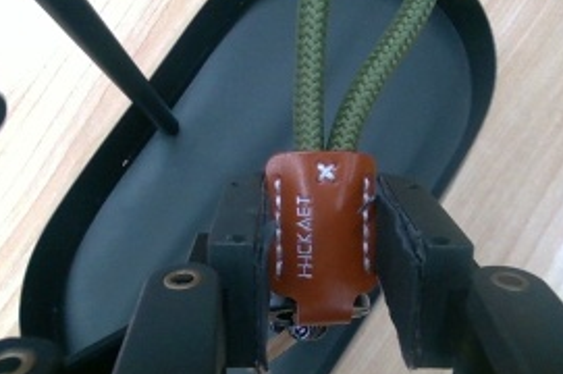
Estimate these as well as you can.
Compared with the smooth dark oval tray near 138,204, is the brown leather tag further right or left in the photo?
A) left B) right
B)
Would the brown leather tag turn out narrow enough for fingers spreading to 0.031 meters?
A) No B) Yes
B)
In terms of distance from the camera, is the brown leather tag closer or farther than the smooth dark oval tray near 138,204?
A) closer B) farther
A)
